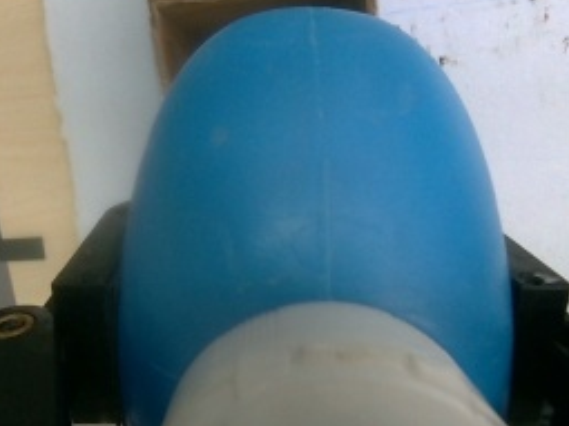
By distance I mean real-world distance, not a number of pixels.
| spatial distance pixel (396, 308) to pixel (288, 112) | 1.3 inches |
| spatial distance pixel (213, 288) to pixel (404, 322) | 1.1 inches |
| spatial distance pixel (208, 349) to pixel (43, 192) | 15.6 inches |
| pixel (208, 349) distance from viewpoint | 2.6 inches |
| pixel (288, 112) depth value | 2.9 inches |
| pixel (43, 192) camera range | 15.9 inches |
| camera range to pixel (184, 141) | 3.0 inches |
